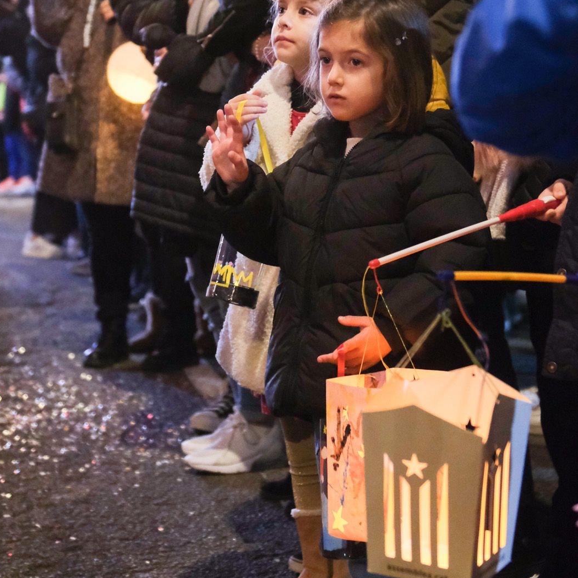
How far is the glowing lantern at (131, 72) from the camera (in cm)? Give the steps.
Edge pixels: (131, 42), (132, 103)
Real span across the view ~ 33.3 cm
Apparent span = sqrt((132 - 131)**2 + (103 - 42)**2) = 61 px
Focal length ~ 1200 px
Depth = focal length * real span / apparent span = 1200 * 33.3 / 61 = 655.1 cm
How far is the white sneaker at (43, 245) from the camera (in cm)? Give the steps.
Edge pixels: (23, 244), (63, 249)
Real span across the view ~ 36.5 cm
Apparent span = sqrt((63 - 23)**2 + (249 - 244)**2) = 40 px
Depth = focal length * real span / apparent span = 1200 * 36.5 / 40 = 1095.0 cm
